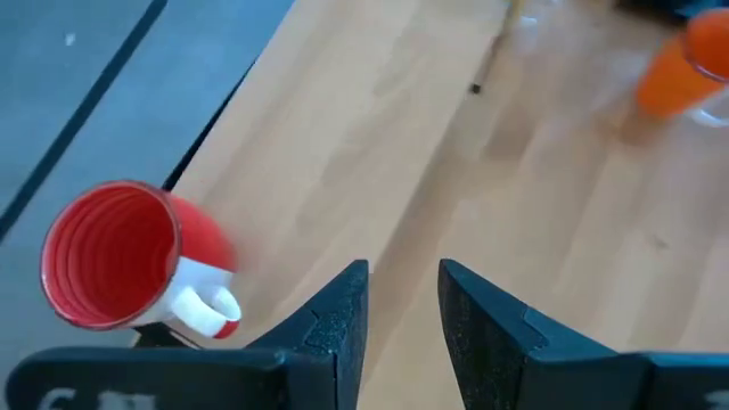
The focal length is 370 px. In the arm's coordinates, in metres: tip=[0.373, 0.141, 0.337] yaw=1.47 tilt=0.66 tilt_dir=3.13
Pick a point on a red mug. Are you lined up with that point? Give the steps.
Red mug: pixel (115, 256)
Going straight down, the gripper lands at: (397, 312)
Gap right in the picture: about -0.194 m
Gap up in the picture: about 0.030 m
Picture right, in the arm's axes = (cos(yaw), sin(yaw)) = (cos(1.47), sin(1.47)) = (0.101, 0.995)
Picture up, in the arm's axes = (-sin(yaw), cos(yaw)) = (-0.995, 0.101)
Move = gap right * picture right + gap up * picture up = -0.194 * (0.101, 0.995) + 0.030 * (-0.995, 0.101) = (-0.049, -0.190) m
Goal = tip + move = (0.373, 0.141) + (-0.049, -0.190) = (0.324, -0.049) m
Length of the move = sqrt((-0.049)^2 + (-0.190)^2) = 0.196 m
Lined up (within 0.02 m)? 0.196 >= 0.02, so no
